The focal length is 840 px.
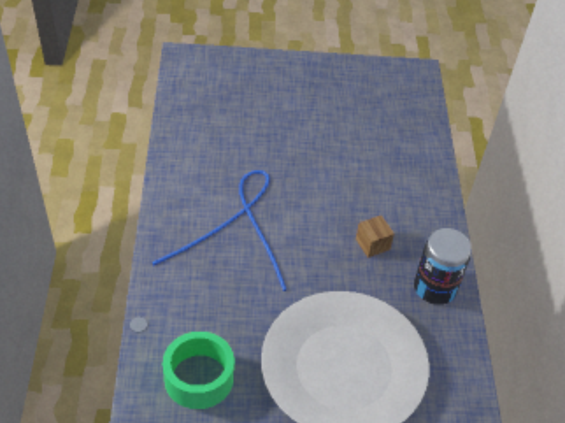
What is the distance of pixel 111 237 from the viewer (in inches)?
88.58

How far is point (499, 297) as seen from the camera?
1.758 meters

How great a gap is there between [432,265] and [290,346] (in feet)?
0.797

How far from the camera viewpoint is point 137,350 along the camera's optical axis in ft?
4.037

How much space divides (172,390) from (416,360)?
354 mm

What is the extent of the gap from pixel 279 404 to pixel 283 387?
3.3 centimetres

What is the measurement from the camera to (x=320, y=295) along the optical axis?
128.4cm

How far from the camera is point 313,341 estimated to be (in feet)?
4.102

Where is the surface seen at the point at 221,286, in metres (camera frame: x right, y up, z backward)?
(-0.093, -0.117, -1.310)

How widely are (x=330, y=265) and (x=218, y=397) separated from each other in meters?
0.298

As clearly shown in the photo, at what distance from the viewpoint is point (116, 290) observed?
2143 millimetres

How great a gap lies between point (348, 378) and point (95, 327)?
3.336ft

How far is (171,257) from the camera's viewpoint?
52.69 inches

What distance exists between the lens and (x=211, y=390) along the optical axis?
1.142 meters

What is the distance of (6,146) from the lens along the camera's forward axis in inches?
68.16

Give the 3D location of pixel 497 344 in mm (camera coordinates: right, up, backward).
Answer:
(457, -284, -1755)

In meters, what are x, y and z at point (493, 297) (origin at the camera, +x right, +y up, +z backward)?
(0.459, -0.187, -1.796)
